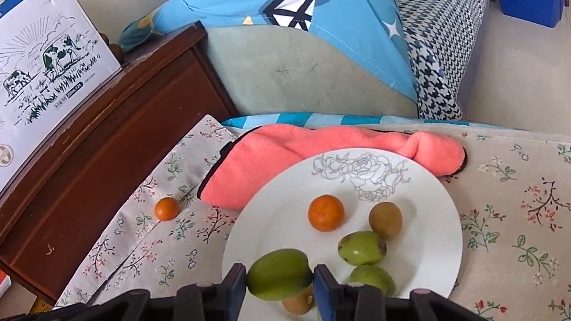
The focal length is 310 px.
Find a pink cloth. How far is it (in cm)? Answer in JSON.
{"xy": [267, 150], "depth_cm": 35.0}
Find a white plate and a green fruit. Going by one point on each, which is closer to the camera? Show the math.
White plate: pixel (424, 256), depth ~ 20.9 cm
Green fruit: pixel (278, 276), depth ~ 13.3 cm
Comparison: 13.3 < 20.9
Closer to the camera: green fruit
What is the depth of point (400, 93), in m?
0.343
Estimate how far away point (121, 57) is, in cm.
50.9
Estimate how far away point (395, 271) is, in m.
0.215
